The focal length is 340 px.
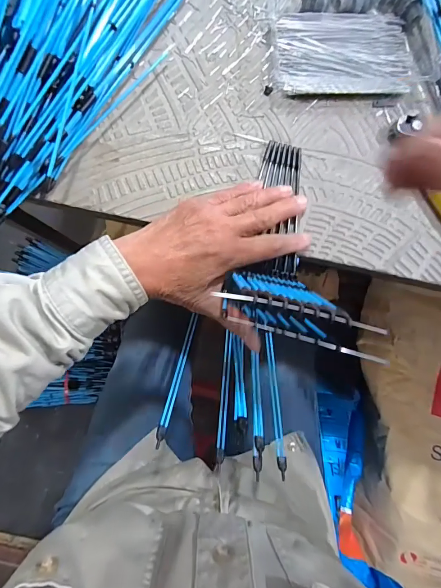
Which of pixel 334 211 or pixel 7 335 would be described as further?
pixel 334 211

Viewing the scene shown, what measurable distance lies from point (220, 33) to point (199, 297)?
0.848ft

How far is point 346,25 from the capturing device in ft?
1.03

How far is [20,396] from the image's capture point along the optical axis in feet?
0.78

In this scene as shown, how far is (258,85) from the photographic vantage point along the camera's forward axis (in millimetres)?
313

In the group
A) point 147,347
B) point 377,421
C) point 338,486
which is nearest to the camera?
point 147,347

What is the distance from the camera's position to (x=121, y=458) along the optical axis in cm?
45.1

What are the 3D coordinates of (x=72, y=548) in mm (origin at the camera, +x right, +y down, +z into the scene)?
(-91, 154, 217)

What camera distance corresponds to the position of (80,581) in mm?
194

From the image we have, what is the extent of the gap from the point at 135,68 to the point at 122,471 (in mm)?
452

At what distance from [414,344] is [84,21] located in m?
0.85

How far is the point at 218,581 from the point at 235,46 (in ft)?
1.35

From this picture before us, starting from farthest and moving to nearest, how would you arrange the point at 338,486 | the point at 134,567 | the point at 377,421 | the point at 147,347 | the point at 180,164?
1. the point at 377,421
2. the point at 338,486
3. the point at 147,347
4. the point at 180,164
5. the point at 134,567

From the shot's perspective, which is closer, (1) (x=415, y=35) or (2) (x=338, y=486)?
(1) (x=415, y=35)

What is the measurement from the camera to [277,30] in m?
0.32

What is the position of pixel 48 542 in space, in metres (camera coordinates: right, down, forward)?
(-0.107, 0.153, 0.220)

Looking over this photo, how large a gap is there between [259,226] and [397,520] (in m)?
0.86

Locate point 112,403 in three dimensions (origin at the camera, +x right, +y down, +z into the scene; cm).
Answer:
(-14.9, 14.8, 47.8)

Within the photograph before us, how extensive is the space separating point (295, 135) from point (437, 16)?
172 millimetres

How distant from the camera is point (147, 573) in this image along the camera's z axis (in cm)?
21.2

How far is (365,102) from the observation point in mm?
321

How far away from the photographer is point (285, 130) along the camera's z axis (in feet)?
1.02

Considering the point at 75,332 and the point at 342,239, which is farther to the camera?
the point at 342,239
